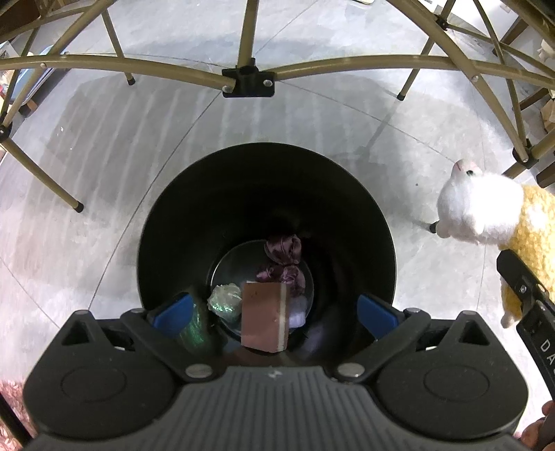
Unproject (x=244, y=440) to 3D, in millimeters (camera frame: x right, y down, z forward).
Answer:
(-6, 40, 37)

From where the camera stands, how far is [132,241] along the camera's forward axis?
0.472 metres

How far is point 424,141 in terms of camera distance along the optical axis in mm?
611

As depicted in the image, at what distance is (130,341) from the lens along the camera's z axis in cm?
7.7

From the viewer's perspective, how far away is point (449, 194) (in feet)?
0.496

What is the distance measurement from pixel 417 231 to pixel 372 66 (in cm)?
43.5

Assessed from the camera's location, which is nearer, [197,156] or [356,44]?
[197,156]

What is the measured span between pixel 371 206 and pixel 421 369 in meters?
0.186

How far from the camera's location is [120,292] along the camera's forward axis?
0.438 meters

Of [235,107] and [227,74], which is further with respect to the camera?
[235,107]

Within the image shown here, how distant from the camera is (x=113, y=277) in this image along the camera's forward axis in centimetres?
44.6

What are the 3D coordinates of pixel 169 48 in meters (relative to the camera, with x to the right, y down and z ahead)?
(-0.374, -0.642, 0.680)

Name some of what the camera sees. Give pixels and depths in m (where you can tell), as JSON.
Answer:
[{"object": "crumpled purple cloth", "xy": [284, 260], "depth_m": 0.434}, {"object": "toy", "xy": [486, 215], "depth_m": 0.132}, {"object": "black round bin", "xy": [194, 208], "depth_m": 0.266}, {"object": "greenish wrapper", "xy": [225, 298]}]

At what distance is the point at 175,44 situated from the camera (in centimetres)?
68.7

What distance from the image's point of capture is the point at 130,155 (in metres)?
0.532

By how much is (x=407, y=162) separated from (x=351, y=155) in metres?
0.159

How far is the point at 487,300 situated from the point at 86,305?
0.942m

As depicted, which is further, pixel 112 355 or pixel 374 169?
pixel 374 169
